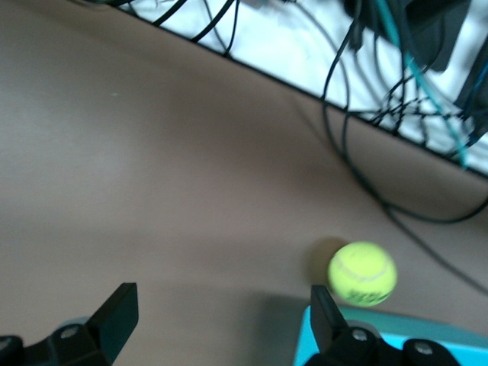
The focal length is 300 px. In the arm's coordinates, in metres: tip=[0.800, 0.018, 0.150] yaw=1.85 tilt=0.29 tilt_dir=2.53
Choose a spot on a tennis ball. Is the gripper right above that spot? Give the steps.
Tennis ball: at (361, 268)
Where the gripper would land: (202, 252)
Gap right in the image ≈ 0.158 m
Gap up in the image ≈ -0.020 m
Image right, in the arm's axes = (cos(yaw), sin(yaw)) = (cos(1.85), sin(1.85)) = (-0.276, 0.961)
Image up, in the arm's axes = (-sin(yaw), cos(yaw)) = (-0.961, -0.276)
Move = gap right * image right + gap up * image up = 0.158 * (-0.276, 0.961) + (-0.020) * (-0.961, -0.276) = (-0.024, 0.157) m
Goal = tip + move = (0.800, 0.018) + (-0.024, 0.157) = (0.776, 0.175) m
Distance to move = sqrt((-0.024)^2 + 0.157^2) = 0.159 m
Lined up (within 0.02 m)? 0.159 >= 0.02, so no
